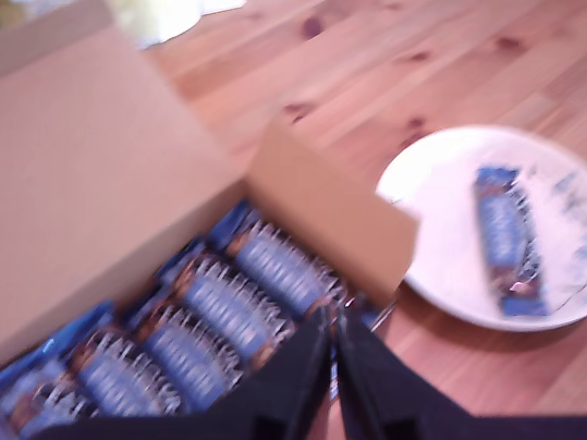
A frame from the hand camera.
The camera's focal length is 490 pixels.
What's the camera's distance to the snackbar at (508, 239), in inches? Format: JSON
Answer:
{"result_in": 15}
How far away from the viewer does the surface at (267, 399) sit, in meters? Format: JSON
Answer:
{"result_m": 0.08}
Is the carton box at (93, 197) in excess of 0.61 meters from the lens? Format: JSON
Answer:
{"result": false}
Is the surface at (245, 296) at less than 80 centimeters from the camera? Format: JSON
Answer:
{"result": true}
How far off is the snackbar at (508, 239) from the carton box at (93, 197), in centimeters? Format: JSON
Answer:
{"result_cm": 30}
